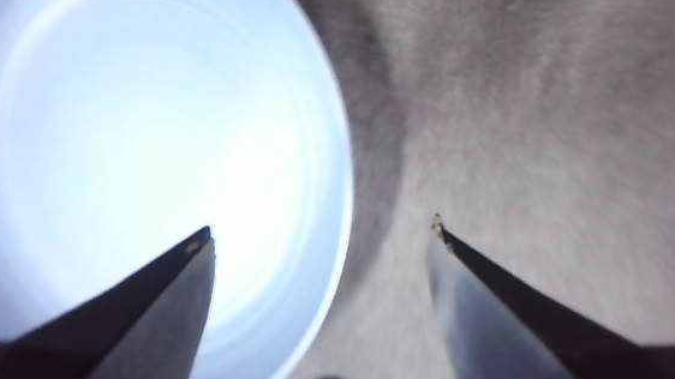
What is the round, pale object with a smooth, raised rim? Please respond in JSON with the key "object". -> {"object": "bowl or plate"}
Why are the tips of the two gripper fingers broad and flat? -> They are not; the tips are pointed.
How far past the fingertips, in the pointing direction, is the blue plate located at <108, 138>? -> roughly 4.2 inches
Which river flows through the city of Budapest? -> The Danube
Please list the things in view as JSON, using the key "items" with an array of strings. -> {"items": ["round white dish", "two dark gripper fingers", "greyish-brown surface"]}
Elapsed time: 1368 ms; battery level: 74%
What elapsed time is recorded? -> 1368 ms
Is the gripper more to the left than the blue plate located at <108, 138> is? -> nope
